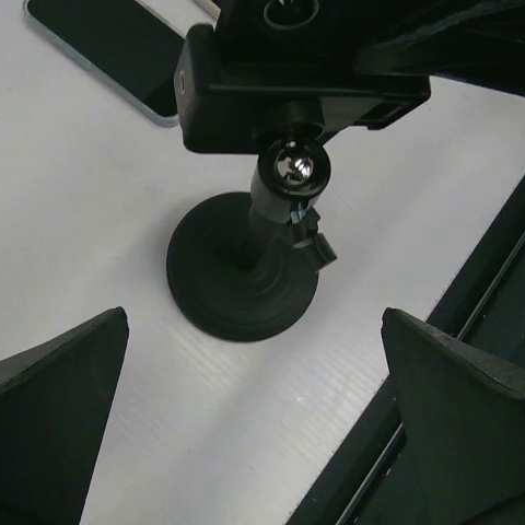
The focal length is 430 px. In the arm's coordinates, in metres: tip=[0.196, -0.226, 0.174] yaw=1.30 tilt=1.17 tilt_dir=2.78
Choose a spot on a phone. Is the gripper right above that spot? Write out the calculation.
Phone: at (118, 41)
Spot straight below the gripper: (208, 354)
Gap right in the picture ≈ -0.081 m
Gap up in the picture ≈ 0.241 m
Picture right, in the arm's axes = (cos(yaw), sin(yaw)) = (cos(1.30), sin(1.30)) = (0.267, 0.964)
Picture up, in the arm's axes = (-sin(yaw), cos(yaw)) = (-0.964, 0.267)
Move = gap right · picture right + gap up · picture up = -0.081 · (0.267, 0.964) + 0.241 · (-0.964, 0.267) = (-0.254, -0.014) m
Goal = tip + move = (0.196, -0.226) + (-0.254, -0.014) = (-0.058, -0.240) m
Distance to move = √((-0.254)² + (-0.014)²) = 0.254 m
Lined up (within 0.02 m)? 0.254 ≥ 0.02, so no
